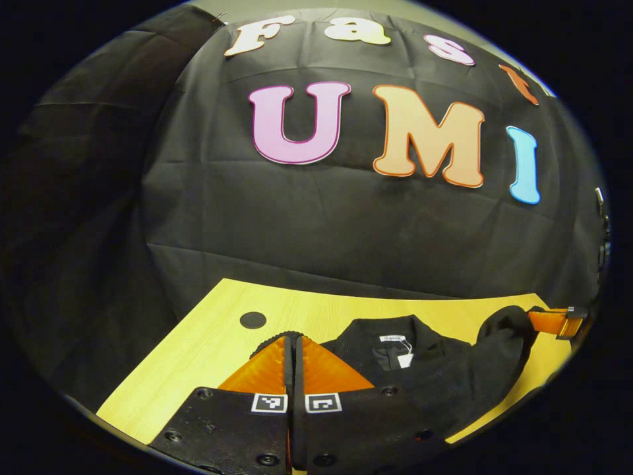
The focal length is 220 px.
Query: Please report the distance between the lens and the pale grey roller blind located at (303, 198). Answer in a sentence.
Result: I don't see the pale grey roller blind anywhere in the frame.
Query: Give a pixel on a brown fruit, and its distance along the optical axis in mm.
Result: This photo doesn't show any brown fruit.
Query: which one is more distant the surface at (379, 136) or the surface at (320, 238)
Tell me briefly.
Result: Farther: the surface at (320, 238)
